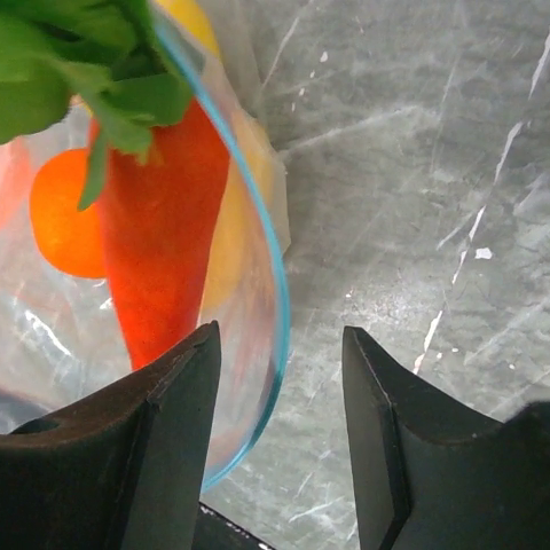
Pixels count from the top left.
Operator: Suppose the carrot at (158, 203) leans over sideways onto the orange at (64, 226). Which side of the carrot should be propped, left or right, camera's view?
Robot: left
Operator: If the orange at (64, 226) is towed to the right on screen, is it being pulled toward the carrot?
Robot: yes
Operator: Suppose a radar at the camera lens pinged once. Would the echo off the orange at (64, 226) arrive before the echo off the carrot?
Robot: no
